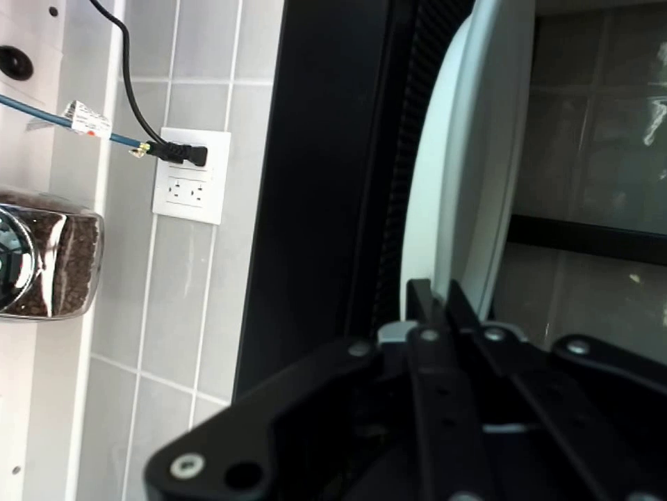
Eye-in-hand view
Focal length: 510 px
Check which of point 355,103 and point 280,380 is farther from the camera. Point 355,103, it's more distant.
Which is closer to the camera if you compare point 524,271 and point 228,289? The closer one is point 524,271.
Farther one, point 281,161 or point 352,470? Point 281,161 lies farther out.
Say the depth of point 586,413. I'd estimate 9.0 cm.
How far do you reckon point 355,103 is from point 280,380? They're about 11.9 cm apart.
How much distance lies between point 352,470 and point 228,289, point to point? Approximately 55.7 cm.
